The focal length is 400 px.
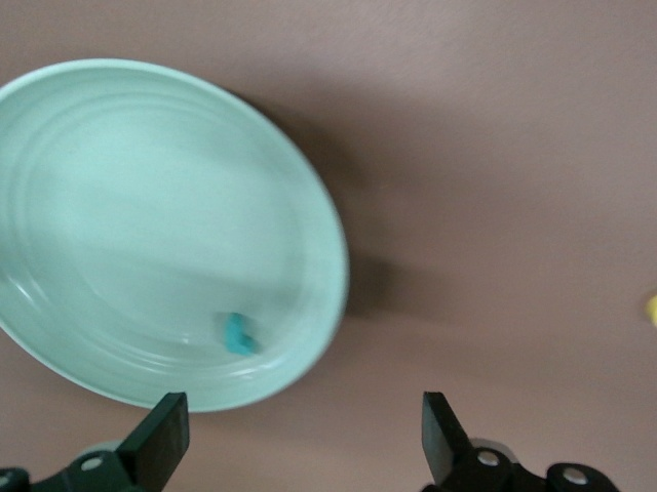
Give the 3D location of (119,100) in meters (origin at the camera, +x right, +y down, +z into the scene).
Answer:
(-0.096, -0.068, 0.179)

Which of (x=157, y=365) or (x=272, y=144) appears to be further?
(x=157, y=365)

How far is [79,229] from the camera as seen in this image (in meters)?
0.214

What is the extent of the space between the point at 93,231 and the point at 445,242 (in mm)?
192

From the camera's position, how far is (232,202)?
206mm

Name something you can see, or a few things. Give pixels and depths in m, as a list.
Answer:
- green plate (123, 205): 0.209 m

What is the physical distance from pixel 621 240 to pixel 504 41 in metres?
0.127

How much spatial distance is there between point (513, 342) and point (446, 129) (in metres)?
0.142

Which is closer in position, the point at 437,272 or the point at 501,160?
the point at 501,160

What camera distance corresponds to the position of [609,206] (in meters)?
0.208

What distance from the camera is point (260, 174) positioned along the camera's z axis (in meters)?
0.198

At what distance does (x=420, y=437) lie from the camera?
288 millimetres

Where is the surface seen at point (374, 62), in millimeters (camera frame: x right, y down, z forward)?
(19, -86, 180)

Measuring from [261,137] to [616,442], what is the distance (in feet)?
1.066

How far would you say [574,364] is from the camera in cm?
25.6

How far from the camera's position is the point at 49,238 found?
215 mm

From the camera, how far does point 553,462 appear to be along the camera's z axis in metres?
0.299

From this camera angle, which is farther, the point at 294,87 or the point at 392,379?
the point at 392,379
